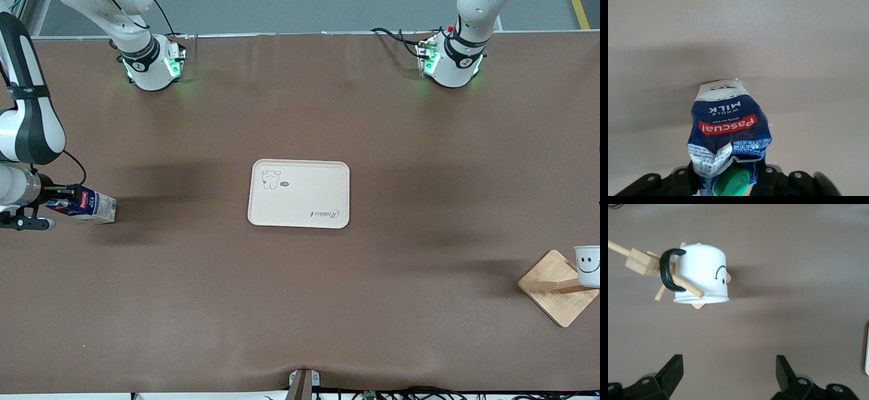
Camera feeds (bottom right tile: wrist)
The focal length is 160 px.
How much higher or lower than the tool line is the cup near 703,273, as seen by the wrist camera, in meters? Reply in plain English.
The gripper's vertical error to the cup near 703,273, expressed in its own frame, is 0.103 metres up.
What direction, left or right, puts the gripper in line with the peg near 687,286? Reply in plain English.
Relative to the gripper, the peg near 687,286 is on the left.
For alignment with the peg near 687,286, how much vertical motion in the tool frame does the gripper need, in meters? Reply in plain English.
In the wrist view, the vertical jog that puts the tool tip in line with the peg near 687,286 is 0.080 metres up.
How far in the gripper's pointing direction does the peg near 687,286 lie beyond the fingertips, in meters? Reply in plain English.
Along the tool axis, the peg near 687,286 sits beyond the tool tip by 0.056 metres.
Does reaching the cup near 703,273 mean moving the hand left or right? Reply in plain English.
To center on the cup near 703,273, the arm must translate left.
